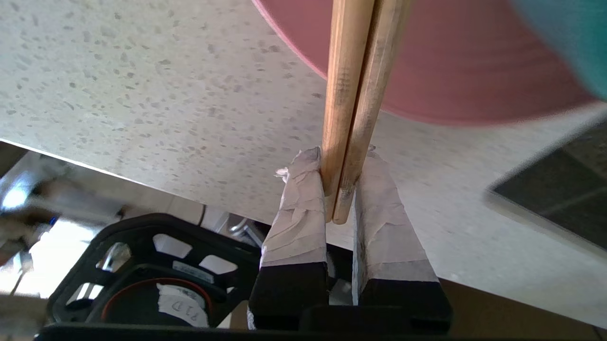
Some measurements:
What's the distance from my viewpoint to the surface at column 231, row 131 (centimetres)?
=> 16.2
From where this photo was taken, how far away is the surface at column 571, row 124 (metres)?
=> 0.174
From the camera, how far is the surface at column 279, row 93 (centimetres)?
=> 14.6
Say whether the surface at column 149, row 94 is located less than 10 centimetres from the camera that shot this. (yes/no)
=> no
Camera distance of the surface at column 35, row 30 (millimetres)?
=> 123
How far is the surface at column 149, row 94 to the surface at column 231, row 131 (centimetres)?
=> 4.2
